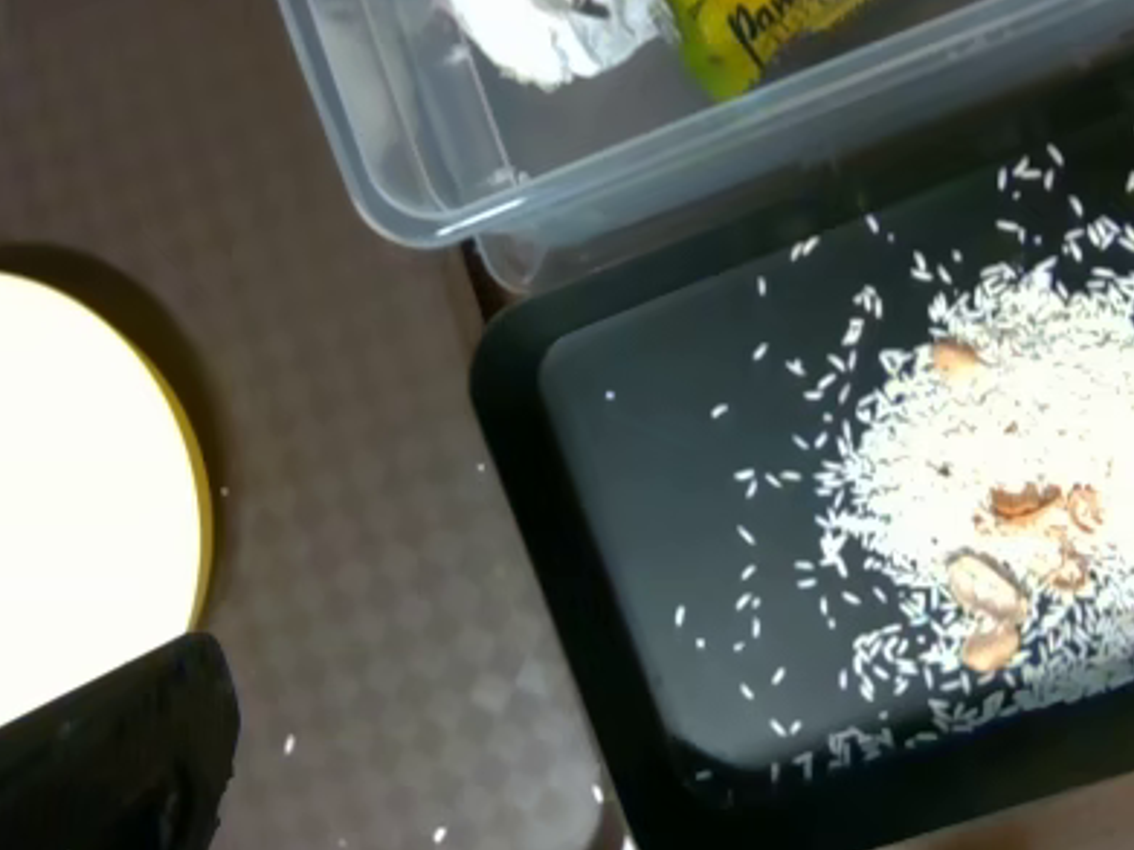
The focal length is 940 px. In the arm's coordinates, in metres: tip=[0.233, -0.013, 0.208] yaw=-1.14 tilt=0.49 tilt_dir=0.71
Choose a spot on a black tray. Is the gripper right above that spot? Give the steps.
Black tray: pixel (726, 839)
Going straight down, the gripper lands at: (784, 507)
Gap right in the picture ~ -0.017 m
Gap up in the picture ~ -0.103 m
Picture right, in the arm's axes = (cos(yaw), sin(yaw)) = (cos(-1.14), sin(-1.14)) = (0.418, -0.909)
Picture up, in the arm's axes = (-sin(yaw), cos(yaw)) = (0.909, 0.418)
Move = gap right * picture right + gap up * picture up = -0.017 * (0.418, -0.909) + (-0.103) * (0.909, 0.418) = (-0.101, -0.028) m
New position = tip + move = (0.233, -0.013) + (-0.101, -0.028) = (0.132, -0.041) m
Length of the move = sqrt((-0.101)**2 + (-0.028)**2) = 0.105 m
Lined up (within 0.02 m)? 0.105 >= 0.02, so no
